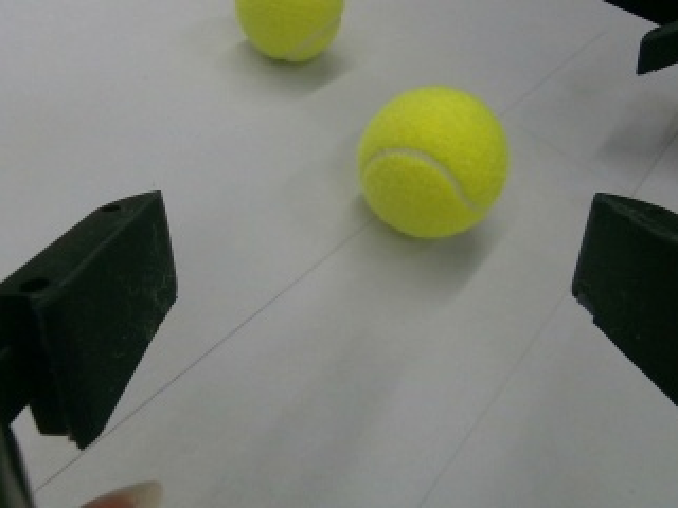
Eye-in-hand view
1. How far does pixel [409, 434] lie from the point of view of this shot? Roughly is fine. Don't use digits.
Six inches
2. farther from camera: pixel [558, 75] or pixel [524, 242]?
Pixel [558, 75]
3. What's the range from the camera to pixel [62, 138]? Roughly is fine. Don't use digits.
Nine inches
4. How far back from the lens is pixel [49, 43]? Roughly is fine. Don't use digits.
Eleven inches
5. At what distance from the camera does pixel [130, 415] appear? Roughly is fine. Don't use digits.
Six inches
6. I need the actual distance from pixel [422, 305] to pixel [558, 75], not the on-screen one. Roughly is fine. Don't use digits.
Ten inches
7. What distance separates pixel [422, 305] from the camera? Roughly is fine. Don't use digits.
Eight inches
